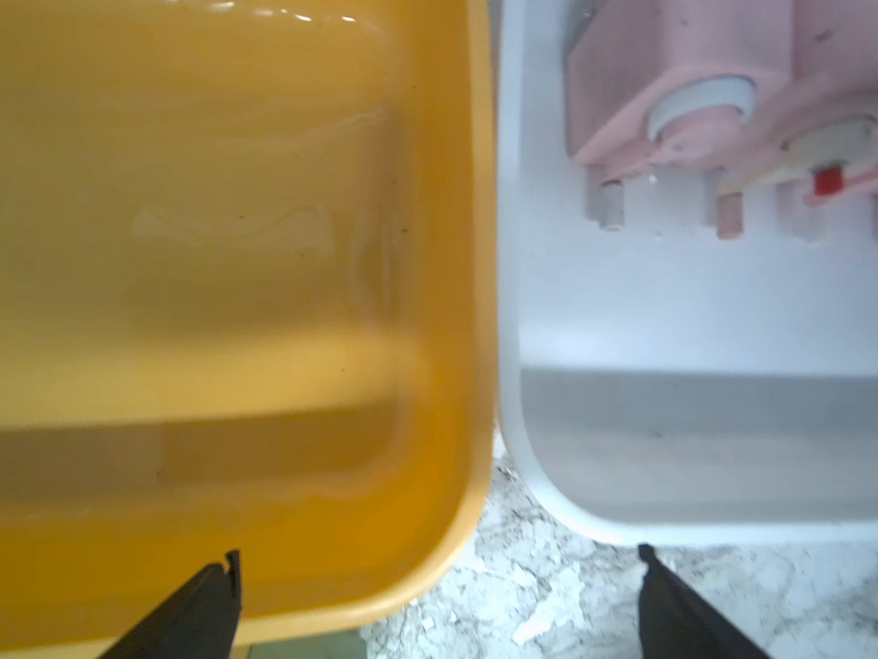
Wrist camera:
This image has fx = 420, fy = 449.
Operator: The yellow tray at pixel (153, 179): lateral and vertical shift needed to align the TCP?
Robot: 4.7 inches left, 2.6 inches up
Operator: To get my fingers lined up with the white plastic box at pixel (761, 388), which way and how far do I move sideways?
Robot: 7.2 inches right
Operator: how far in front of the tool tip is the white plastic box, along the approach
Robot: Around 5.2 inches
